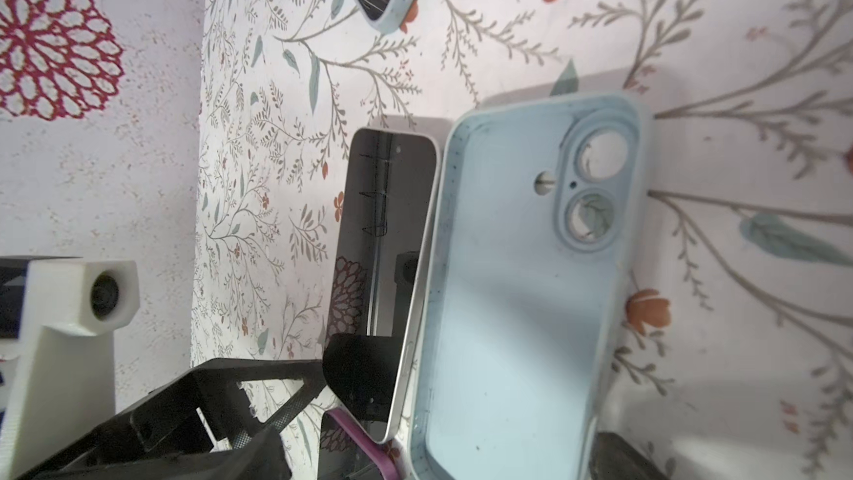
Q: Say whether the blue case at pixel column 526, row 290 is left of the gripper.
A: nope
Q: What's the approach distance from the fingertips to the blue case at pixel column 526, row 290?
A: 0.042 m forward.
